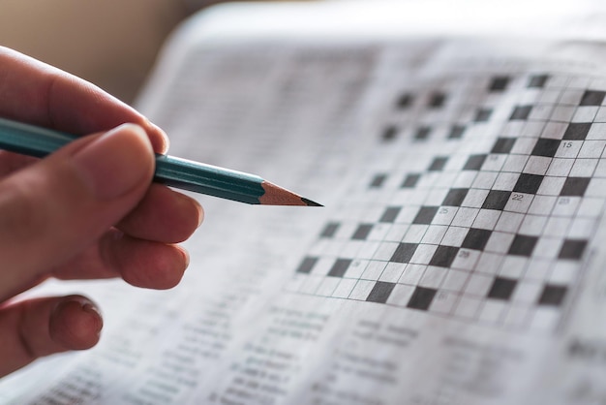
Is the teal pencil barrel near (208, 179) more than 0.78 in in width? Yes or no? Answer: no
the depth at the teal pencil barrel near (208, 179)? I need it in inches. Reply in plain English. Answer: Relative to the camera, the teal pencil barrel near (208, 179) sits at a depth of 10.2 in.
